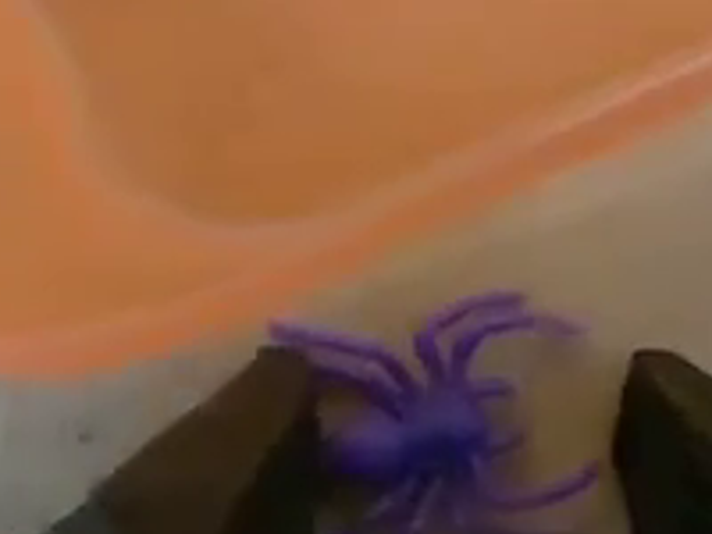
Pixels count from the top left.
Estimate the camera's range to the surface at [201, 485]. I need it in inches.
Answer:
3.0 inches
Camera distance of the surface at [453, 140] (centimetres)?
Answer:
9.8 centimetres
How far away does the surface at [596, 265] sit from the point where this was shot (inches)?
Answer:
3.8 inches
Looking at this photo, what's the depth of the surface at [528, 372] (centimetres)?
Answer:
9.7 centimetres
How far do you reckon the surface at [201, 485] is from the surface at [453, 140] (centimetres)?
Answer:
3.8 centimetres
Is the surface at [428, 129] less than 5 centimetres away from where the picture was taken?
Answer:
No
